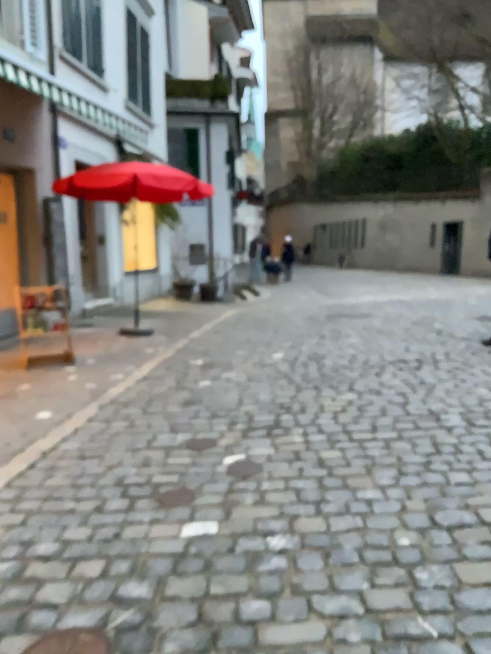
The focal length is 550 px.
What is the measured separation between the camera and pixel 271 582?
201 cm

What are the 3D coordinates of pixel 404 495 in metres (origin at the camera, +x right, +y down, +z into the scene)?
(0.75, 0.83, 2.61)

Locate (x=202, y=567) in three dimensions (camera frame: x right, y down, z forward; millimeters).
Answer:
(-163, 953, 2131)

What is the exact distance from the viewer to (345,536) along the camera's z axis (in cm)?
228

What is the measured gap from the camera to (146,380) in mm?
4840

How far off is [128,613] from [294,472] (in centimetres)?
126

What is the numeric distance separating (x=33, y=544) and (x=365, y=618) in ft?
4.61

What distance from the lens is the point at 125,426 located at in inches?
148

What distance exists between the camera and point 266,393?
4414mm

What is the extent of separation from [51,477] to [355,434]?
180cm

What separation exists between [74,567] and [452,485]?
1.76 metres

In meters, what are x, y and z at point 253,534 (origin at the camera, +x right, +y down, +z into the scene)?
(0.04, 0.91, 2.35)

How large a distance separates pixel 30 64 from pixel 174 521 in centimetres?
403

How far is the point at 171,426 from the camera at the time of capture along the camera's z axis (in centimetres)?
374

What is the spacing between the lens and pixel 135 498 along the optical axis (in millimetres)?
2734

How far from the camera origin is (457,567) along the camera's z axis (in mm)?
2033

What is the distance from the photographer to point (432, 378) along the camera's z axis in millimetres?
4570
